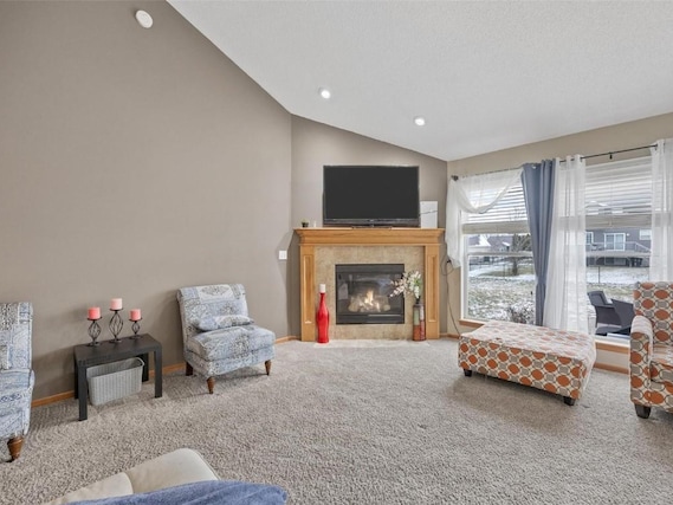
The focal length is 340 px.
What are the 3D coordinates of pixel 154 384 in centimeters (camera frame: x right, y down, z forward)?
(-158, 116, 303)

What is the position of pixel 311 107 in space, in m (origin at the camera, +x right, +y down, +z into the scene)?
(-0.29, -1.75, 4.09)

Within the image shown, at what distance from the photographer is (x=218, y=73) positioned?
3.70 meters

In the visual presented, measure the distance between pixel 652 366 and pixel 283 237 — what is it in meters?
3.65

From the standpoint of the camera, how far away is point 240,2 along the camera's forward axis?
297 centimetres

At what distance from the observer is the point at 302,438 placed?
216cm

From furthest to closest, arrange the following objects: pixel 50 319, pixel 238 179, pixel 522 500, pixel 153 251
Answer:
pixel 238 179 → pixel 153 251 → pixel 50 319 → pixel 522 500

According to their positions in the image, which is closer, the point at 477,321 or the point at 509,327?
the point at 509,327

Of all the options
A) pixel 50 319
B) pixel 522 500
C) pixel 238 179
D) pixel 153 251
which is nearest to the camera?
pixel 522 500

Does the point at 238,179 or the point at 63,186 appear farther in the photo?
the point at 238,179

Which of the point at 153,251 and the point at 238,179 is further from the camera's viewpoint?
the point at 238,179

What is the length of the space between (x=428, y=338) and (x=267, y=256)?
2289mm

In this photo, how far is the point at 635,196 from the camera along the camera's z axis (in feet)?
10.4

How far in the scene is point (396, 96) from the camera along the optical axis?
3.49m

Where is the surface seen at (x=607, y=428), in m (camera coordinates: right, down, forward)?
(1.80, 1.17, 2.17)

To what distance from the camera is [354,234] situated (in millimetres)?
4228

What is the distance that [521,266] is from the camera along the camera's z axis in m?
4.09

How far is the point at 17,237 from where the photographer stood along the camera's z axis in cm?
264

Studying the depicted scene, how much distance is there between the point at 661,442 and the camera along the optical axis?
1.99 meters

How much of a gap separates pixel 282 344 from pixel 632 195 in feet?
13.3

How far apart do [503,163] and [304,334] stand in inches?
127

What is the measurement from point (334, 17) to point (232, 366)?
303 centimetres

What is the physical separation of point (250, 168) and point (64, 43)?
1.79m
